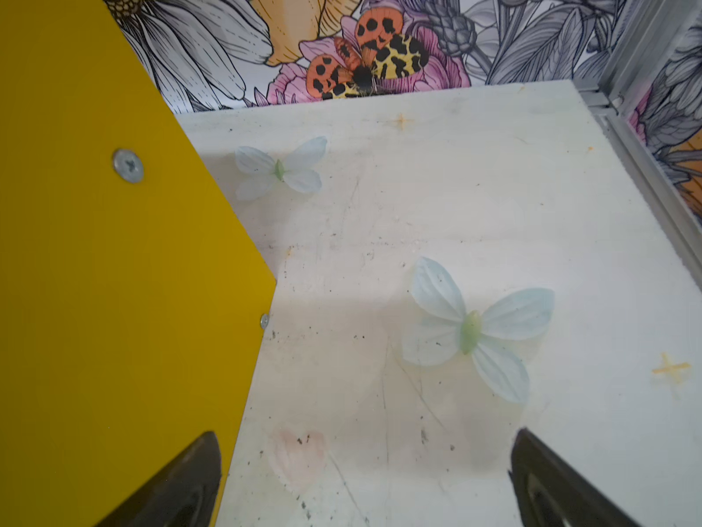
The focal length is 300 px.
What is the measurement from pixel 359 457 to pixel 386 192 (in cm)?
20.7

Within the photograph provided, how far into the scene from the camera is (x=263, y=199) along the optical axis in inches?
11.66

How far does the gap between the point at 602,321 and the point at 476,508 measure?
0.145 meters

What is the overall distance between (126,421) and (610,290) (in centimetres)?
29.5

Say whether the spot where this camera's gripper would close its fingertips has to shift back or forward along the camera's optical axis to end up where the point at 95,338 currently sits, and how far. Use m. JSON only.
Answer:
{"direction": "forward", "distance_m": 0.018}

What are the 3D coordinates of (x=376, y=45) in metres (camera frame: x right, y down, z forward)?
(0.031, -0.237, 0.357)

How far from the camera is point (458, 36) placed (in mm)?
346

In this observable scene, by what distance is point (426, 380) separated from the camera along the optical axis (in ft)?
0.627

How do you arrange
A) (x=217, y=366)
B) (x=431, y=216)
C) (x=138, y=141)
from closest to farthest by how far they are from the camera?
1. (x=138, y=141)
2. (x=217, y=366)
3. (x=431, y=216)

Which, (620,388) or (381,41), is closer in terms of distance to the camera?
(620,388)

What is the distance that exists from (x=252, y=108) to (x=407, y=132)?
201 millimetres

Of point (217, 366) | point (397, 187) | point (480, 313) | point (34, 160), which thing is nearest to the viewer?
point (34, 160)

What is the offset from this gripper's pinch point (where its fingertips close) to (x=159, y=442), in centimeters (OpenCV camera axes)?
(-8.8, 1.9, 4.0)

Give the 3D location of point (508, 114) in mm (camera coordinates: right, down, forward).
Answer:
(174, -152, 323)

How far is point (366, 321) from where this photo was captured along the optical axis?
0.218 meters

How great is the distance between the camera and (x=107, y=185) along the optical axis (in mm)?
117

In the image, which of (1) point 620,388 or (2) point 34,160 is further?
(1) point 620,388

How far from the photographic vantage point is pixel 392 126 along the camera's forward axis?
33.5 cm

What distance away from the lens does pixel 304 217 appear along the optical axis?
10.91 inches

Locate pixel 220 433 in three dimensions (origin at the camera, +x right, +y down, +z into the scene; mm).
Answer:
(-76, 93, 173)

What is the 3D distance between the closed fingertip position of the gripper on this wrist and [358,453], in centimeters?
9.9

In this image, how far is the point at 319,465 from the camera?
174 millimetres

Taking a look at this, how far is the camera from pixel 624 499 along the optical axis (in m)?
0.146

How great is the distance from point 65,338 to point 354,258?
178 millimetres

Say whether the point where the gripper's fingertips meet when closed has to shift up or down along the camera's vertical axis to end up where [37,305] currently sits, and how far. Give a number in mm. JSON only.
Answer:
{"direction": "up", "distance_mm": 43}

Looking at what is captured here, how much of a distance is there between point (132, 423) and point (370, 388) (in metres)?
0.126

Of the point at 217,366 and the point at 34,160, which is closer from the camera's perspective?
the point at 34,160
